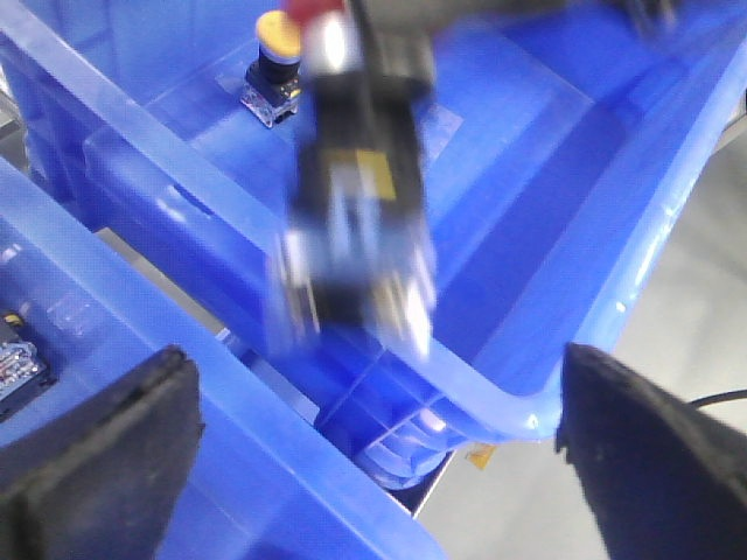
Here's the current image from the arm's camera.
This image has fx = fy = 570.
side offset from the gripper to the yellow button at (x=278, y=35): left by 0.06 meters
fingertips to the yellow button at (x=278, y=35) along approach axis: 0.33 meters
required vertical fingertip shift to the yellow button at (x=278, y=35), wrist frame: up by 0.08 meters
